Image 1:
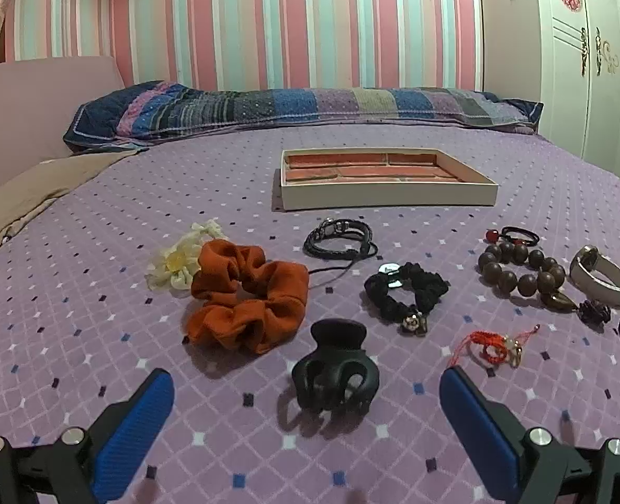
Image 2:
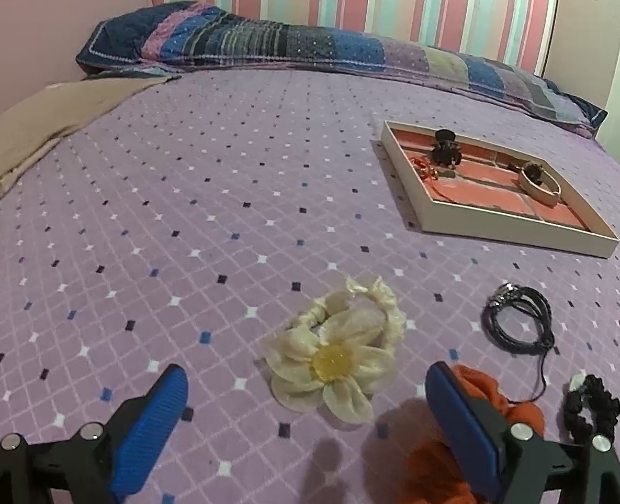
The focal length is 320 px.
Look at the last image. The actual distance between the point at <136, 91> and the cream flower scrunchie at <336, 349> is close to 82.0 cm.
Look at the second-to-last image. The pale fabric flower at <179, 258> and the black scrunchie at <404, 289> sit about 20.3 cm from each other.
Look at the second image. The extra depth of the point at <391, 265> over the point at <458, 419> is 17.8 cm.
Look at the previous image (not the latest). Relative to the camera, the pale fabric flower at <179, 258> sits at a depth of 28.0 cm.
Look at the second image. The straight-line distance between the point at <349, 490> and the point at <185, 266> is 18.9 cm.
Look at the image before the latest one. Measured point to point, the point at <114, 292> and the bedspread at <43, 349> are 9.4 cm apart.
